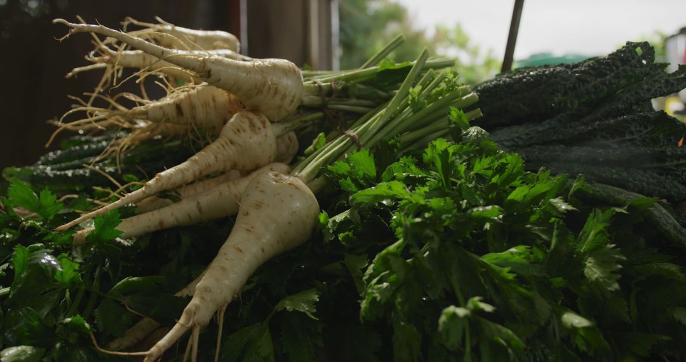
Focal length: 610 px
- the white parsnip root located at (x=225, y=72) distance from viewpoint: 20.9 inches
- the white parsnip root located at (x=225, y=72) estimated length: 9.1 inches
